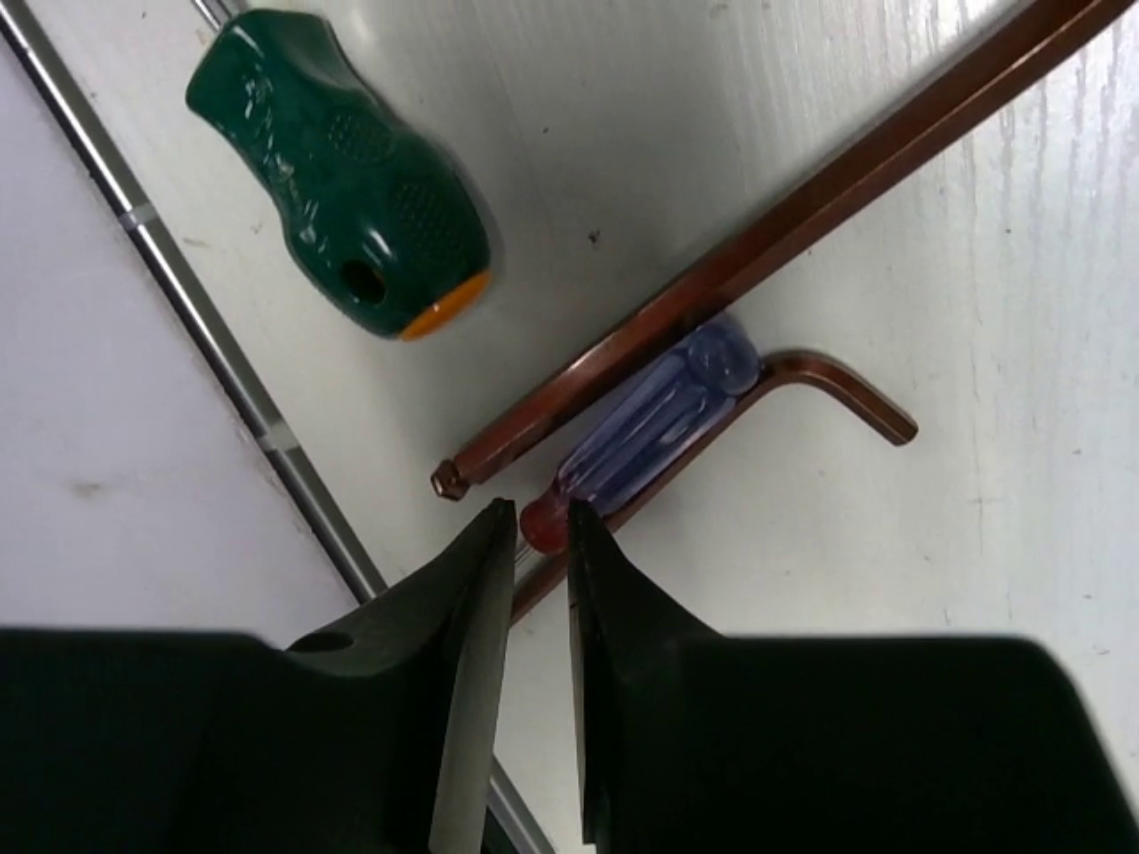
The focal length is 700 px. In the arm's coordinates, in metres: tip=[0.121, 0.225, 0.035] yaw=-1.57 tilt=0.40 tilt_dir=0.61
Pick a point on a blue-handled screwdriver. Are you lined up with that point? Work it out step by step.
Blue-handled screwdriver: at (652, 427)
Where the gripper would land: (561, 469)
Gap right in the image ≈ 0.021 m
Gap up in the image ≈ 0.016 m
Image right, in the arm's axes = (cos(yaw), sin(yaw)) = (cos(-1.57), sin(-1.57)) = (0.001, -1.000)
Image up, in the arm's axes = (-sin(yaw), cos(yaw)) = (1.000, 0.001)
Move = gap right * image right + gap up * image up = 0.021 * (0.001, -1.000) + 0.016 * (1.000, 0.001) = (0.016, -0.021) m
New position = tip + move = (0.121, 0.225) + (0.016, -0.021) = (0.137, 0.204) m
Length of the move = sqrt(0.016^2 + (-0.021)^2) = 0.026 m
Lined up (within 0.02 m)? 0.026 >= 0.02, so no
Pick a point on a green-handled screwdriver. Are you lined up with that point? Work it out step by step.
Green-handled screwdriver: at (340, 171)
Where the gripper would land: (561, 469)
Gap right in the image ≈ -0.033 m
Gap up in the image ≈ 0.068 m
Image right, in the arm's axes = (cos(yaw), sin(yaw)) = (cos(-1.57), sin(-1.57)) = (0.001, -1.000)
Image up, in the arm's axes = (-sin(yaw), cos(yaw)) = (1.000, 0.001)
Move = gap right * image right + gap up * image up = -0.033 * (0.001, -1.000) + 0.068 * (1.000, 0.001) = (0.068, 0.033) m
New position = tip + move = (0.121, 0.225) + (0.068, 0.033) = (0.189, 0.258) m
Length of the move = sqrt(0.068^2 + 0.033^2) = 0.076 m
Lined up (within 0.02 m)? 0.076 >= 0.02, so no
